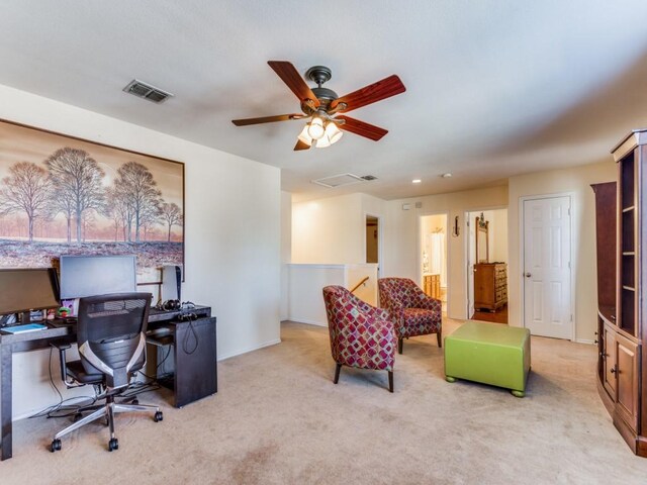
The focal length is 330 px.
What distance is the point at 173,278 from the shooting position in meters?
3.18

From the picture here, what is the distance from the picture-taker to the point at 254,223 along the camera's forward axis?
429cm

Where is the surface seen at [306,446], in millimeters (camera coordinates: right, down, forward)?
(-108, 1318, 2123)

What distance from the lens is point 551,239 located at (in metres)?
4.80

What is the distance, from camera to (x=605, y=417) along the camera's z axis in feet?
8.03

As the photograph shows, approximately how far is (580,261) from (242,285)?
4.67 metres

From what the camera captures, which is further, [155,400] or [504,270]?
[504,270]

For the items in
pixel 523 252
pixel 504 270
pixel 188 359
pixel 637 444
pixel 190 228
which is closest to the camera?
pixel 637 444

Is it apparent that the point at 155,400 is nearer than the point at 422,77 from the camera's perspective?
No

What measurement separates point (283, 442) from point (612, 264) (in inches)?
133

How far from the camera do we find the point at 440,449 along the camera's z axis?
2.08 m

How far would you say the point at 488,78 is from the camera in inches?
91.1

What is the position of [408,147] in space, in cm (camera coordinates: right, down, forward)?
(97, -108, 372)

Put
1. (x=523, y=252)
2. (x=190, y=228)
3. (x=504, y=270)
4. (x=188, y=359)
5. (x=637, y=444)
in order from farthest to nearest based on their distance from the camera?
1. (x=504, y=270)
2. (x=523, y=252)
3. (x=190, y=228)
4. (x=188, y=359)
5. (x=637, y=444)

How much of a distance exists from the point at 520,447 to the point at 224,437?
193cm

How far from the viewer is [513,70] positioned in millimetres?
2211

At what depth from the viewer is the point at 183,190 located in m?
3.50

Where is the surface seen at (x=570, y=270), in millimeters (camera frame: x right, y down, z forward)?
(3517, 396, 4668)

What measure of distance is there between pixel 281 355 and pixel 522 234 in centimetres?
398

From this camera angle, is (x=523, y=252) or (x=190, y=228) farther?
(x=523, y=252)

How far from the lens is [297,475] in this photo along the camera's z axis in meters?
1.85

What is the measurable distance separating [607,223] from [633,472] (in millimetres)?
2228

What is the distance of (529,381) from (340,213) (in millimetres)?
4156
